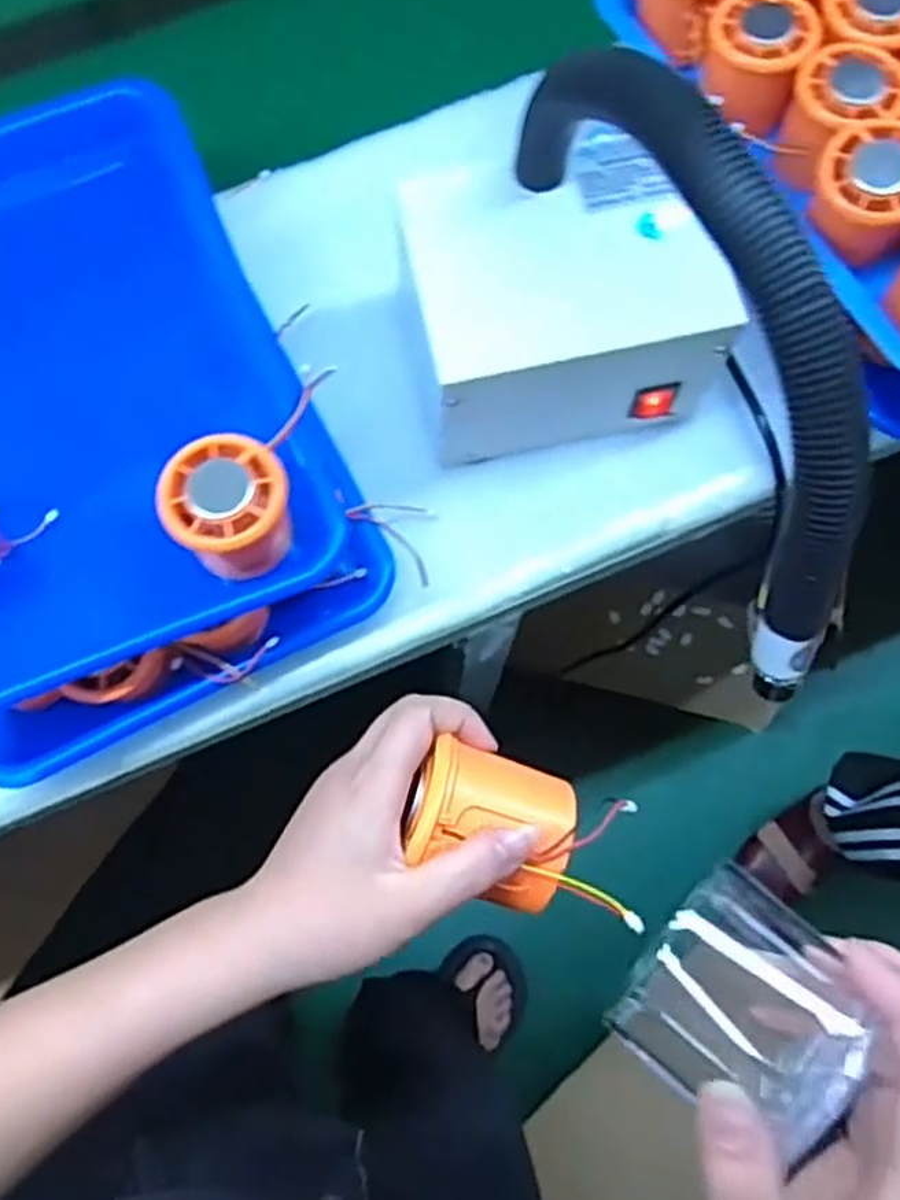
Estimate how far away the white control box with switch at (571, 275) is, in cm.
51.7
